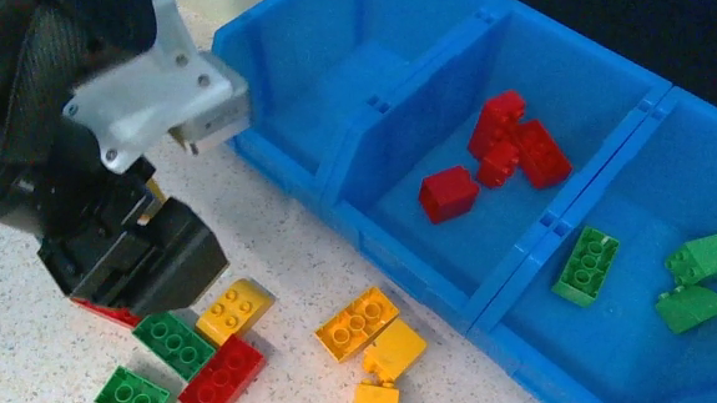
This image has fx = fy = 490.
**Question:** What distance separates the green lego near x=581, y=280 from the camera, in m?
**Answer:** about 0.40 m

**Question:** From this photo, how wide is the green lego near x=581, y=280, in m?
**Answer:** about 0.03 m

**Question:** what length is the studded yellow lego near x=354, y=327
In m, please.
**Answer:** about 0.06 m

**Question:** need distance the green brick near x=168, y=337 to the green lego near x=581, y=280
In m, please.
**Answer:** about 0.34 m

